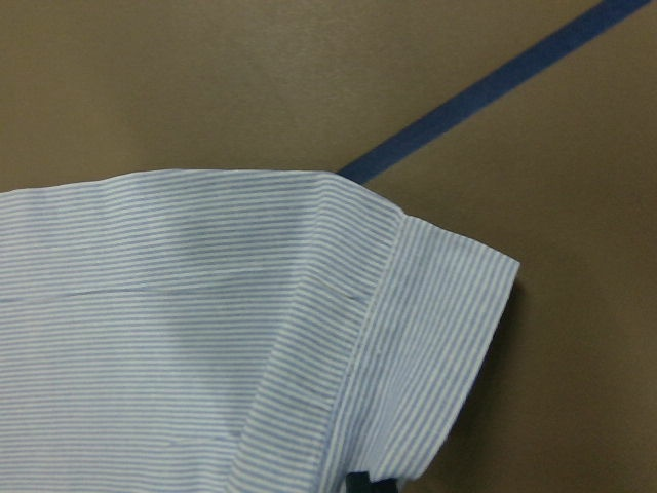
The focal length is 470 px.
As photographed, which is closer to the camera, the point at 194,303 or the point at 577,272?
the point at 577,272

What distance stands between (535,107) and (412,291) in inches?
3.30

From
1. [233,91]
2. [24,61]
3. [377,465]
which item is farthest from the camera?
[24,61]

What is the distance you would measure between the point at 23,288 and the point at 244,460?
14.0 cm

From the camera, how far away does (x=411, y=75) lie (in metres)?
0.189

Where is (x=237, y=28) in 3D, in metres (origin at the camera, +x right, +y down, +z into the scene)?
(-0.040, -0.093, 0.204)

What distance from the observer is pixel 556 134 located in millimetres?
177

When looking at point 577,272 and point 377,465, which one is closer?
point 377,465

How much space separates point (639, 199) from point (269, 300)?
0.145 m

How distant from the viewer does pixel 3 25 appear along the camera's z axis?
23.0cm

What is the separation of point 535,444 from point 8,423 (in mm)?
233

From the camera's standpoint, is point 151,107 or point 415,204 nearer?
point 415,204

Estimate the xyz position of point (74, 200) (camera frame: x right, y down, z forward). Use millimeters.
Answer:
(-118, -20, 220)

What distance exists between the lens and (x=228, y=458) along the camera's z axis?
0.634 feet

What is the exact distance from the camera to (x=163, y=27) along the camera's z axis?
21.2cm

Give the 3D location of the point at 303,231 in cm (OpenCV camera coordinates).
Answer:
(-1.1, -0.5, 19.4)

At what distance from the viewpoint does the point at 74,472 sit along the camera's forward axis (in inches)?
8.43

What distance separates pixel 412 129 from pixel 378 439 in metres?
0.116

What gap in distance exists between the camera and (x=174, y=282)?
20.7 cm

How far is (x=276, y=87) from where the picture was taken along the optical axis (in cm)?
20.0

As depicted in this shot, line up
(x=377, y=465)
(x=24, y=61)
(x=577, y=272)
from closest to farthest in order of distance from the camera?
(x=377, y=465) → (x=577, y=272) → (x=24, y=61)

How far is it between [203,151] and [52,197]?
7.9 centimetres

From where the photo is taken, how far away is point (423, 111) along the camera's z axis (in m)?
0.188
